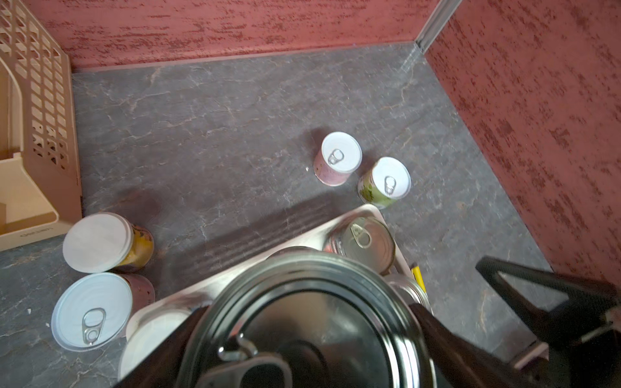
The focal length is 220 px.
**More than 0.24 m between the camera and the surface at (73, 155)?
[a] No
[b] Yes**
b

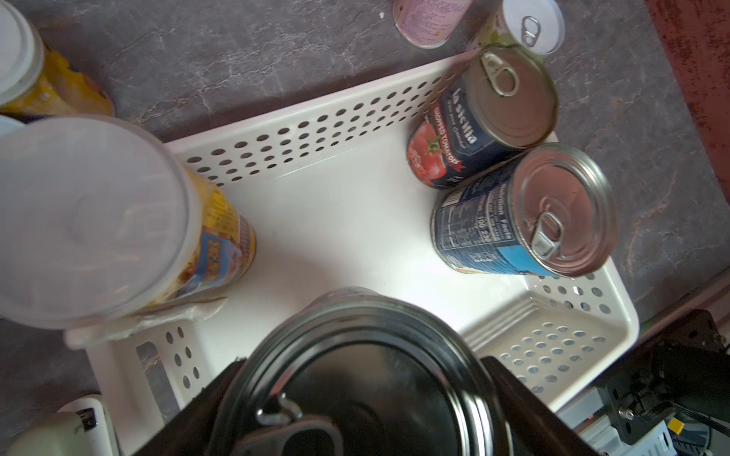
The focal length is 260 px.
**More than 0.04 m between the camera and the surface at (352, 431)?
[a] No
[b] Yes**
b

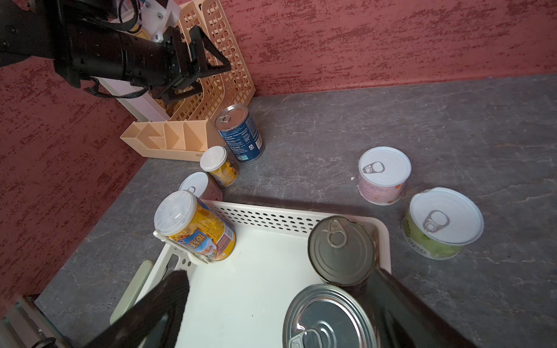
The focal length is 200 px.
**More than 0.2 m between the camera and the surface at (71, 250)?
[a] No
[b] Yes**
b

